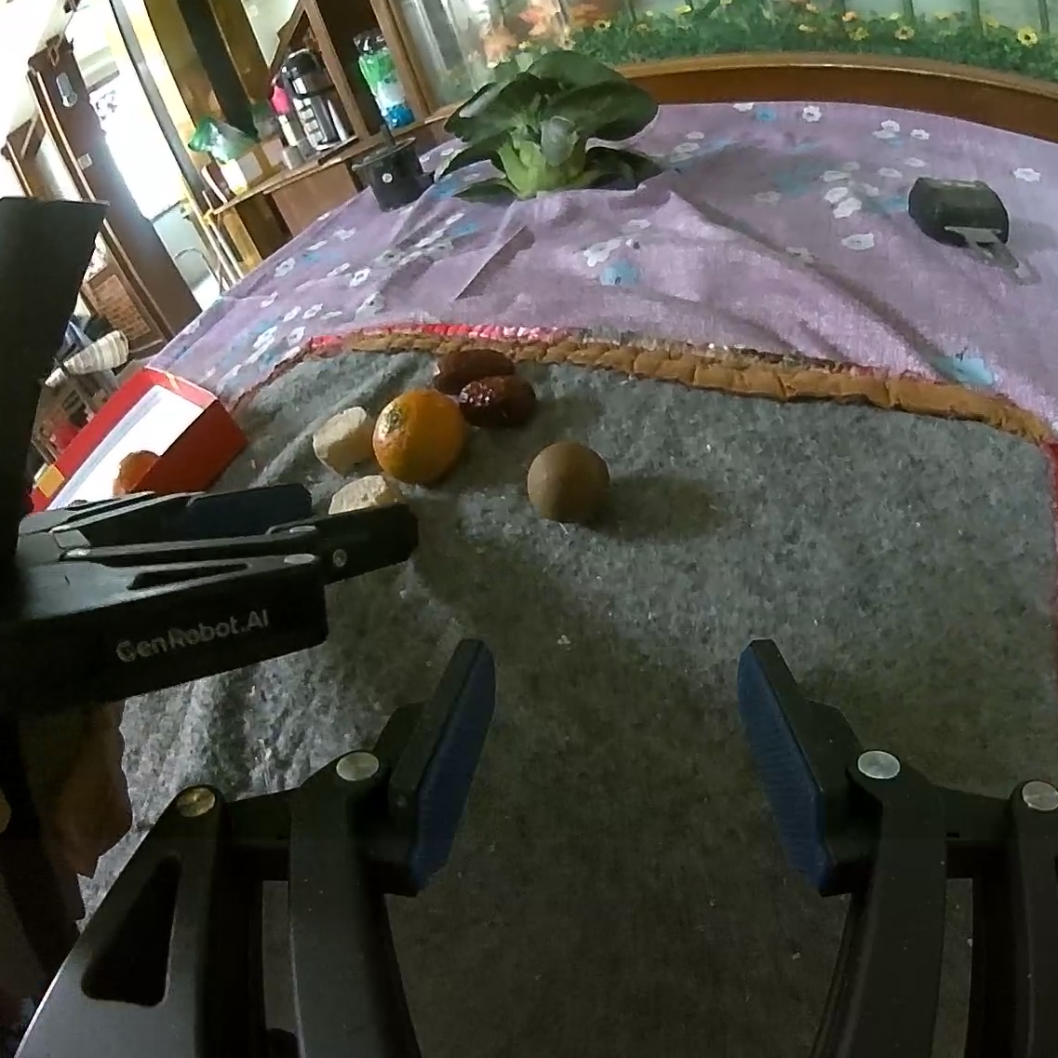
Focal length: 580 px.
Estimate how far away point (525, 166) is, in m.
0.353
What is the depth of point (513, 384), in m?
0.198
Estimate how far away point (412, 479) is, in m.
0.191
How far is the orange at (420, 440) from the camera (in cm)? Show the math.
Real size ≈ 3.3 cm
Edges: (420, 389), (420, 484)
Size in the image = 484 - 389 = 95 px
Distance from the camera = focal length × real size / size in the image = 580 × 3.3 / 95 = 20.1 cm
